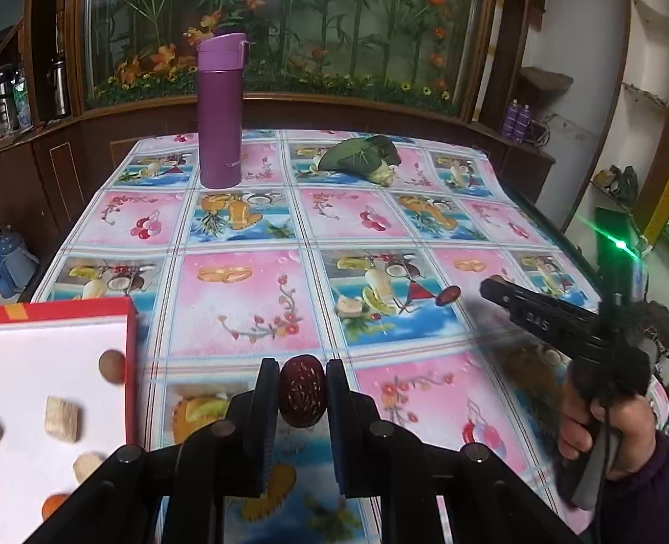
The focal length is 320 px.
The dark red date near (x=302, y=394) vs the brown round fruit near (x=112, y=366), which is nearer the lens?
the dark red date
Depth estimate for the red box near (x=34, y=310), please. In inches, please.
6.9in
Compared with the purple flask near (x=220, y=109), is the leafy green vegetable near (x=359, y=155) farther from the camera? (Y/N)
Y
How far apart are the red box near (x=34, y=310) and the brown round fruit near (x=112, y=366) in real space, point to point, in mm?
107mm
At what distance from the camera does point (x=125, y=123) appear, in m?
0.995m
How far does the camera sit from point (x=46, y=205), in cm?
95.3cm
